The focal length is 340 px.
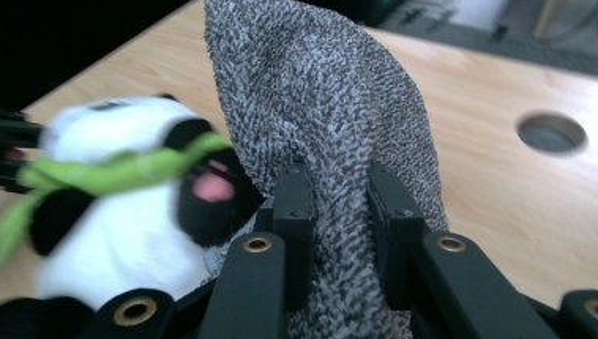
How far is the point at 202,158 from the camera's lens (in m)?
0.192

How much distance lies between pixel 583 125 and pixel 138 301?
349 millimetres

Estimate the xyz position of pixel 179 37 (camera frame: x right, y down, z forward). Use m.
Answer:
(-0.178, -0.197, 0.511)

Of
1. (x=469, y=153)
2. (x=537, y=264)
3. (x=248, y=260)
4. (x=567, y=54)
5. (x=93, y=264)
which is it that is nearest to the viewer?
(x=248, y=260)

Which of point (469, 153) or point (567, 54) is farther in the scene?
point (567, 54)

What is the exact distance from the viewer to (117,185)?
0.624 ft

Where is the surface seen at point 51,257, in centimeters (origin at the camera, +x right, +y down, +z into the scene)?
(-13.1, 4.7, 18.2)

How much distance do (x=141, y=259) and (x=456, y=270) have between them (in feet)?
0.520

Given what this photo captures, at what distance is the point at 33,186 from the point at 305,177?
0.607 feet

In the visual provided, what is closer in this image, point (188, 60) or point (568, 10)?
point (188, 60)

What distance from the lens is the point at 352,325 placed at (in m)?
0.068

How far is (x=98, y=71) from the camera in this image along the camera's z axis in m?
0.490

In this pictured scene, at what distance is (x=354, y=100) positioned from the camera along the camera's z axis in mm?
94

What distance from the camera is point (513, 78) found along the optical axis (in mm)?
329

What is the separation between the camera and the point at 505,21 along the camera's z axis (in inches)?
56.00

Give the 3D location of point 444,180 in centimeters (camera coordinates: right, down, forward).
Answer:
(11.6, 0.9, 27.1)

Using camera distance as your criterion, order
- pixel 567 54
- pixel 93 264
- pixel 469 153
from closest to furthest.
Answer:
1. pixel 93 264
2. pixel 469 153
3. pixel 567 54

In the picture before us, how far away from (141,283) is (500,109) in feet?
1.032

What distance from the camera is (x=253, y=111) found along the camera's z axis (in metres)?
0.097

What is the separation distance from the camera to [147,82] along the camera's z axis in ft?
1.463

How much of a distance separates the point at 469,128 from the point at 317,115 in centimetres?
25.4

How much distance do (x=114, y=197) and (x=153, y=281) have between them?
0.053m

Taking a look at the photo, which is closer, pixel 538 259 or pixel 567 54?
pixel 538 259
